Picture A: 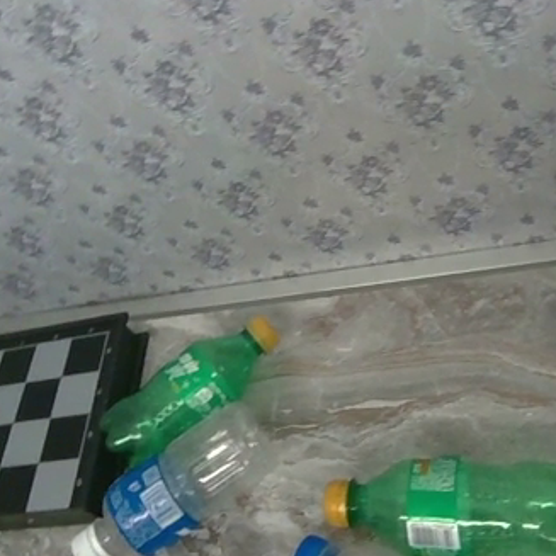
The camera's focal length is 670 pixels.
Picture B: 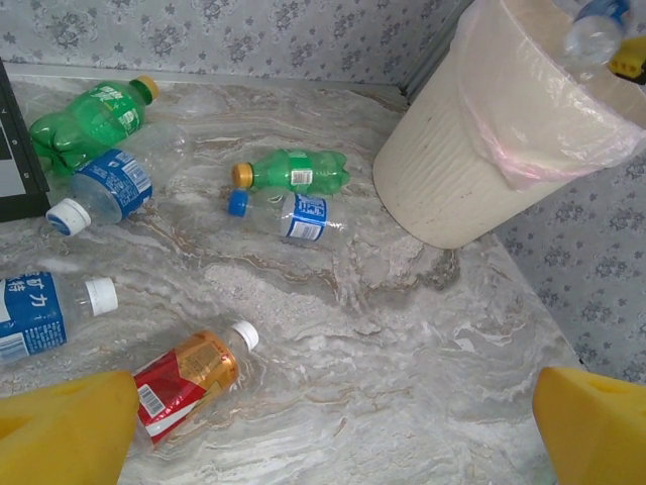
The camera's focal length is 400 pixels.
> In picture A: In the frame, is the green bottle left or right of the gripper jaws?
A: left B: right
B: right
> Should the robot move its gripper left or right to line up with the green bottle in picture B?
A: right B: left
B: left
